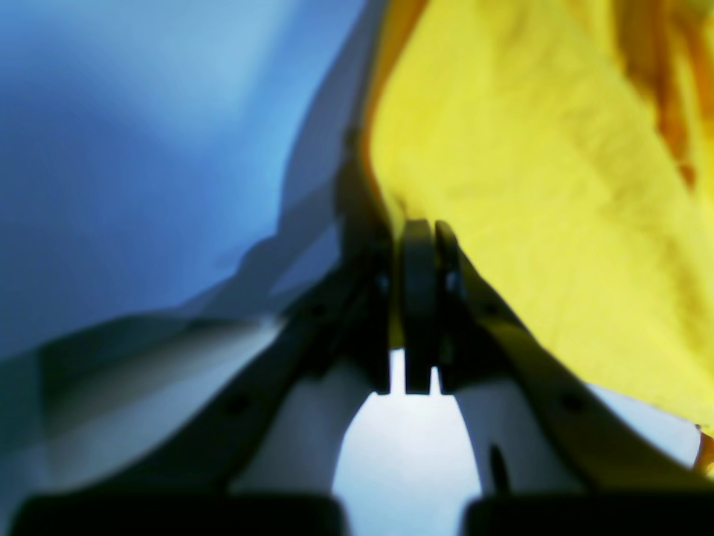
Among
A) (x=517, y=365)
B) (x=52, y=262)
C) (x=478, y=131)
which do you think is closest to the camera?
(x=517, y=365)

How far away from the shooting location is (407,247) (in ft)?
0.333

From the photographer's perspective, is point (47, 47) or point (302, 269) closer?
point (47, 47)

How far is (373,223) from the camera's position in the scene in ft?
0.430

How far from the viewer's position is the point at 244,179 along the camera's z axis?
11.1cm

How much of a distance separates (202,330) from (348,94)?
0.255ft

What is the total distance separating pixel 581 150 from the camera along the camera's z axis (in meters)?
0.151

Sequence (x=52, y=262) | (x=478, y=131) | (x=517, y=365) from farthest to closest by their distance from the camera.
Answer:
(x=478, y=131)
(x=52, y=262)
(x=517, y=365)

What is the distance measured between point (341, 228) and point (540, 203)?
0.081 metres

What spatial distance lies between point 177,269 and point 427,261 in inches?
2.49

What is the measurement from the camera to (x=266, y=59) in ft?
0.349

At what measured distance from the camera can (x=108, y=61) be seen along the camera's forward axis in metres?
0.092

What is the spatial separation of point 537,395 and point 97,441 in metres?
0.107

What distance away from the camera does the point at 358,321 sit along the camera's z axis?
0.090m

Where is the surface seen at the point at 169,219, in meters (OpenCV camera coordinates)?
(-0.045, -0.012, 0.106)

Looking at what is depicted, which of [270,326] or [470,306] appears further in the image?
[270,326]

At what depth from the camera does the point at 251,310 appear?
0.120m

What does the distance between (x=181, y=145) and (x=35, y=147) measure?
0.088 feet

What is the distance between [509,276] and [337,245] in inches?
2.81

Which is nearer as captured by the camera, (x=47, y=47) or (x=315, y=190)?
(x=47, y=47)

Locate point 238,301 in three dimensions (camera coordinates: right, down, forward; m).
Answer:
(-0.032, 0.009, 0.117)

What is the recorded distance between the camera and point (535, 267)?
0.156 meters

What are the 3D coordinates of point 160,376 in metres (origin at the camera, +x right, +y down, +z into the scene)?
(-0.050, 0.028, 0.112)
